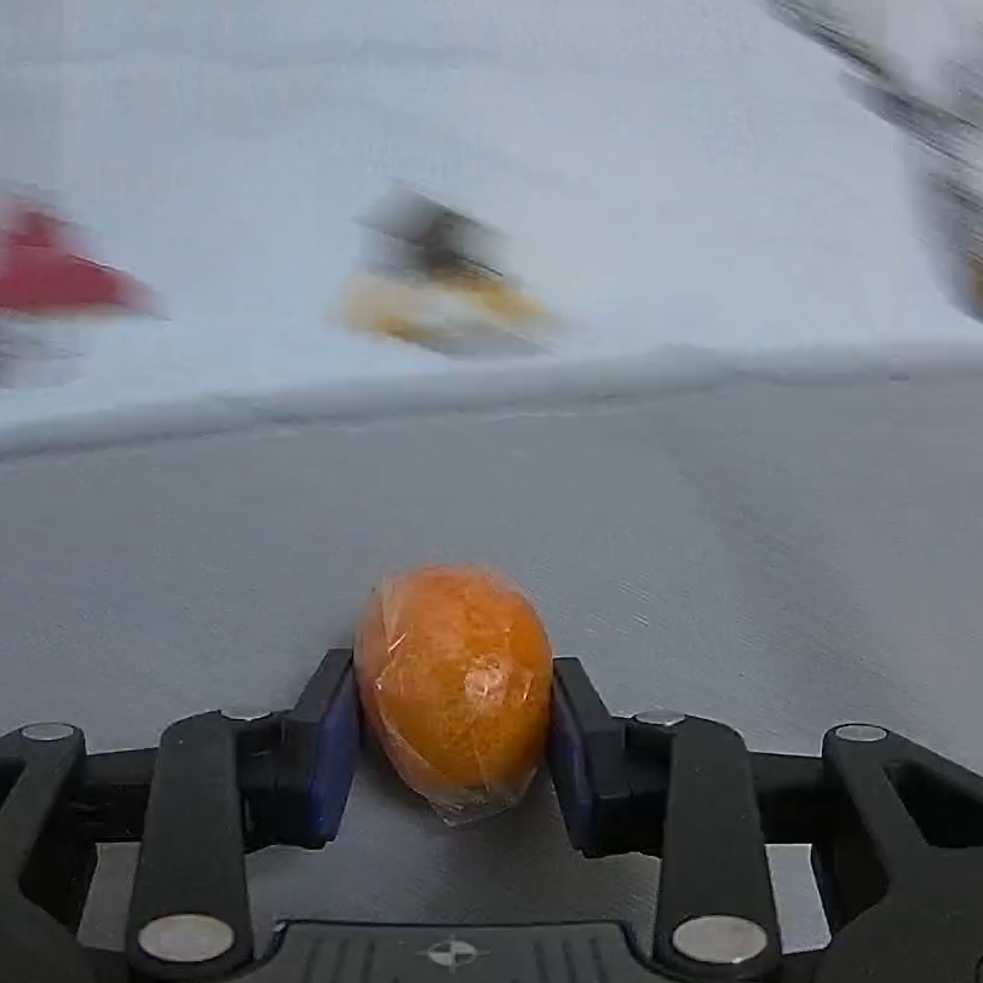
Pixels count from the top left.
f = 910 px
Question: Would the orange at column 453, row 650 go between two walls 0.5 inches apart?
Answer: no

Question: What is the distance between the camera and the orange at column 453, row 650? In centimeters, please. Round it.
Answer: approx. 13 centimeters

